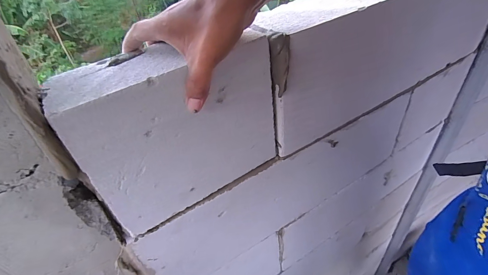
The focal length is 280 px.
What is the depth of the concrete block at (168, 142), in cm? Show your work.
Endpoints: (46, 118), (269, 52)
Actual span: about 30.8 cm
Span in pixels = sqrt((269 - 46)^2 + (118 - 52)^2) = 233 px
Depth = focal length * actual span / span in pixels = 280 * 30.8 / 233 = 37.0 cm
